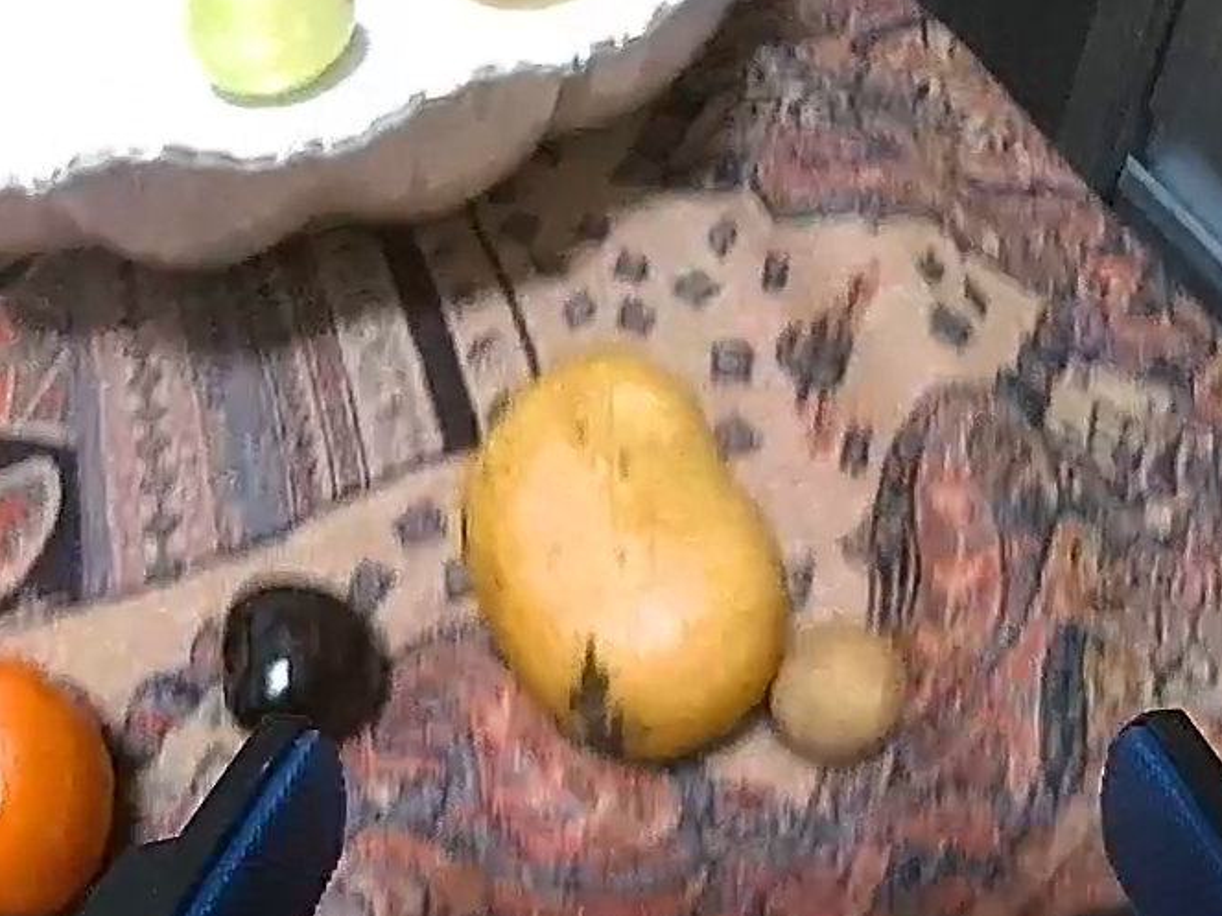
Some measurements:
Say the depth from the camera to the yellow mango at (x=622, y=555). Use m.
The depth is 0.169 m.

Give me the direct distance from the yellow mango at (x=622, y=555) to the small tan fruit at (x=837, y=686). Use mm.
They're about 40 mm apart.

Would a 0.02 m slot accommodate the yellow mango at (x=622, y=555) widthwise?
No.

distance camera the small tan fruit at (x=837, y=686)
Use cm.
That's 17.5 cm.

